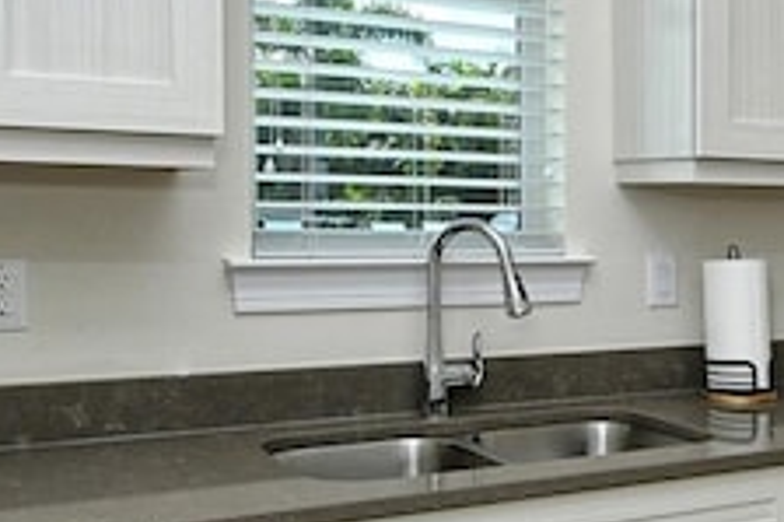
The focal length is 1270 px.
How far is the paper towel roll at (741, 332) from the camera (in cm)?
266.6
